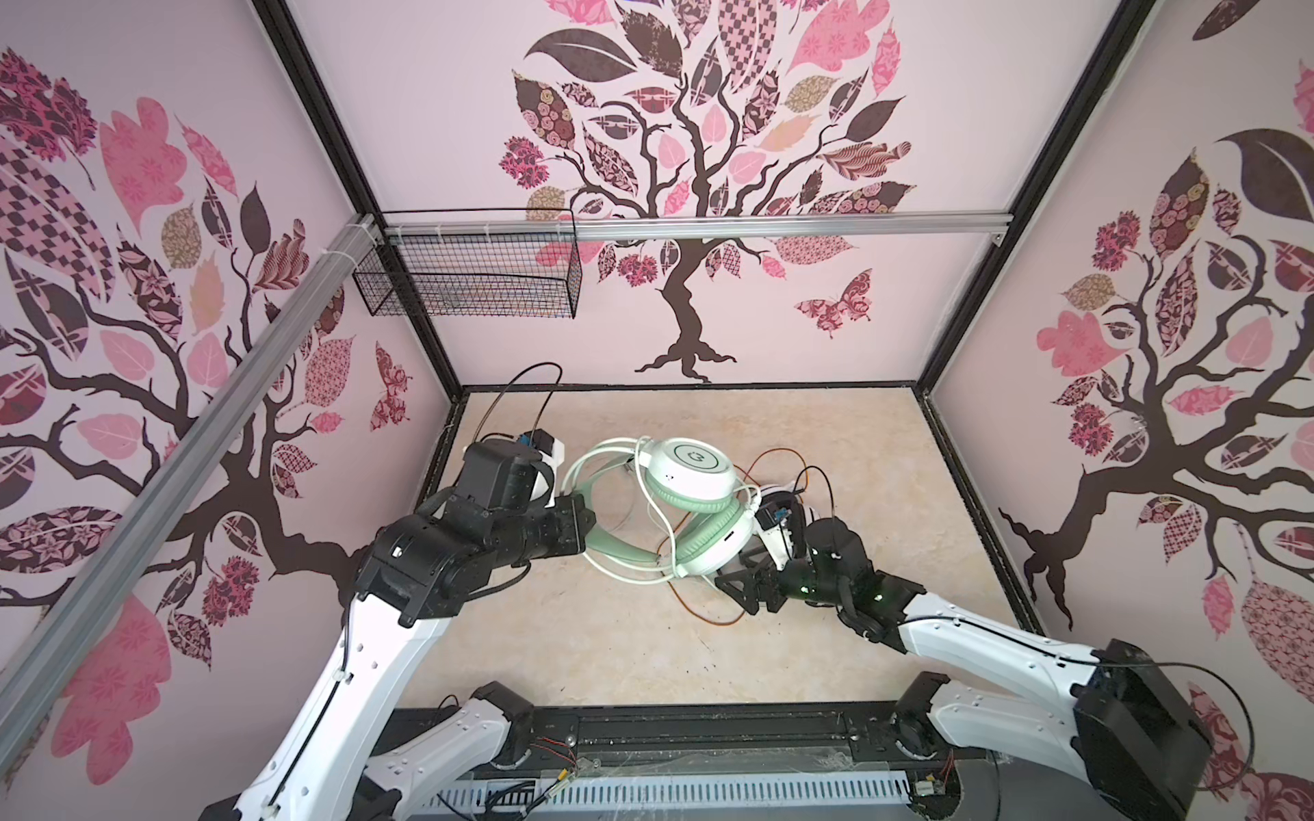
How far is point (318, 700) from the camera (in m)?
0.374
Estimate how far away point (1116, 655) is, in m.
0.448
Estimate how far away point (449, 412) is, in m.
1.249
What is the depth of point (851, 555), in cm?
62.5
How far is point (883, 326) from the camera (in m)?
1.178
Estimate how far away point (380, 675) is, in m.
0.379
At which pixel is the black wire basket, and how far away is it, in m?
(523, 276), 0.807 m
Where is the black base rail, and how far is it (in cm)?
(745, 740), 76.8 cm
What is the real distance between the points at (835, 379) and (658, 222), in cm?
58.8
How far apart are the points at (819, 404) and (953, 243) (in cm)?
43.0
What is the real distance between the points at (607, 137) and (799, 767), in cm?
103.8
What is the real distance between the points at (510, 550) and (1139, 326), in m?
0.903
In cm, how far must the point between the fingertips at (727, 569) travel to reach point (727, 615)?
12.9
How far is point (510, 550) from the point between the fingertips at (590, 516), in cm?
17.8
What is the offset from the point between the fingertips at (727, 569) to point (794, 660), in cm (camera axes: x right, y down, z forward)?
11.6, 16.1, 3.2
